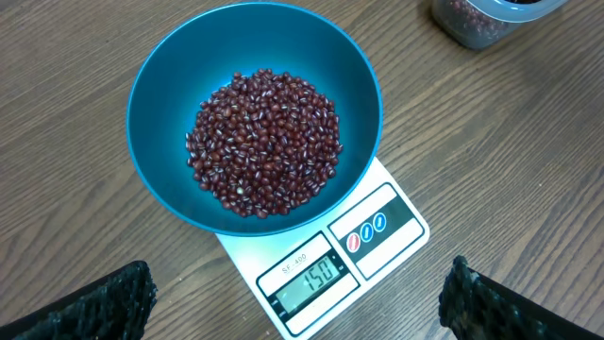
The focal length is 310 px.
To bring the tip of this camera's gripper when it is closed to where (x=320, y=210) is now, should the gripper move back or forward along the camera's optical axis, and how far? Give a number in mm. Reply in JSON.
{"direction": "forward", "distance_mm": 112}

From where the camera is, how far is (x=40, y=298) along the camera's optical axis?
0.858ft

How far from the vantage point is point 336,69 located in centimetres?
24.3

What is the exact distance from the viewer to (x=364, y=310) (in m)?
0.26

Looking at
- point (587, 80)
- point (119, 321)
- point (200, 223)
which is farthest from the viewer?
point (587, 80)

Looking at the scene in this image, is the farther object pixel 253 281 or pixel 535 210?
pixel 535 210

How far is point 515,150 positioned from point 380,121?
0.639ft

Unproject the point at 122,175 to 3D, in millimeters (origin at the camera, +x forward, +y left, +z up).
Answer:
(293, 174, -4)

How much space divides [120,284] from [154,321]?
0.22 meters

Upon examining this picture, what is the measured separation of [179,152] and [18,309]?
0.642 ft

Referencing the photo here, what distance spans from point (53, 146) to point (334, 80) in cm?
28.3

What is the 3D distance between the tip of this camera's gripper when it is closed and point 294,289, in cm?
16.7

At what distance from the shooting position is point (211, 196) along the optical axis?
0.24 m

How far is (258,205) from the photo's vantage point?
0.774ft

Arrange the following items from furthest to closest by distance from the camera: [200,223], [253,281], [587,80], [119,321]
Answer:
[587,80]
[253,281]
[200,223]
[119,321]

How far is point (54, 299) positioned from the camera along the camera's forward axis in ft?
0.86

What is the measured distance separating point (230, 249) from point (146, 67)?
15.1 cm

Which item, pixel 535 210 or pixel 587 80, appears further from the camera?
pixel 587 80

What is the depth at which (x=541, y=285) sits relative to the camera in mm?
268

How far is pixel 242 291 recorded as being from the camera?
265 mm

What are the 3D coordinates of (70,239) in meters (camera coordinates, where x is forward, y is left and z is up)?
(0.276, 0.212, -0.062)

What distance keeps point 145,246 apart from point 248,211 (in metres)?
0.11

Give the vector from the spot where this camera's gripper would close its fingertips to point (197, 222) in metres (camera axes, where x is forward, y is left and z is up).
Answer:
(0.085, 0.061, 0.003)

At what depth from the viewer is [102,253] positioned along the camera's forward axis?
27.3 cm

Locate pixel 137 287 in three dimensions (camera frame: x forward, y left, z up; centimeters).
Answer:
(8.7, 4.7, -3.3)

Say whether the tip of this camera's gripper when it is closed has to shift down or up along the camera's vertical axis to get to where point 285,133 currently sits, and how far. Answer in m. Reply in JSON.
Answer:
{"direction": "up", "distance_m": 0.063}
